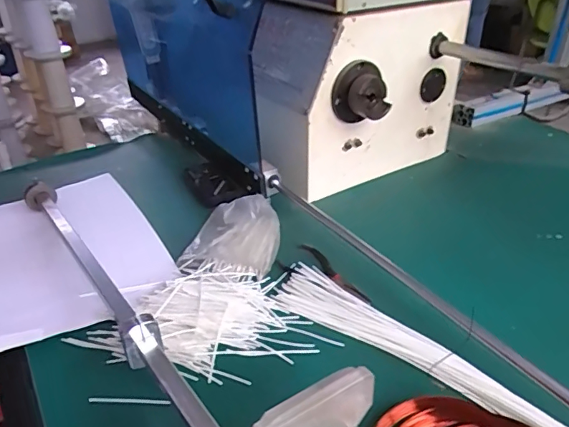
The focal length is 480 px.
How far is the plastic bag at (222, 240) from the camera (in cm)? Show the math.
Endpoints: (178, 259), (275, 259)
True size ≈ 12.9 cm
Size in the image = 275 - 178 = 97 px
Distance = focal length × true size / size in the image = 480 × 12.9 / 97 = 63.8 cm
